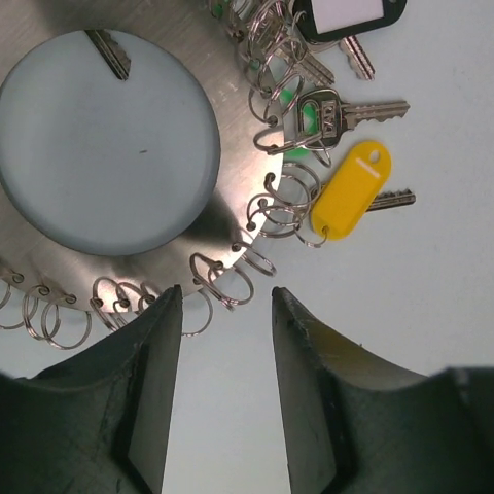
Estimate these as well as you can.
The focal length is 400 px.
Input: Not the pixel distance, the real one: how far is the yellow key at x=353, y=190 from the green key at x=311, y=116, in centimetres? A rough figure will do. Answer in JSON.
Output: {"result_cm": 4}
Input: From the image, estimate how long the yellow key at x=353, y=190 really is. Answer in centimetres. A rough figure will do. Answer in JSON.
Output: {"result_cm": 5}
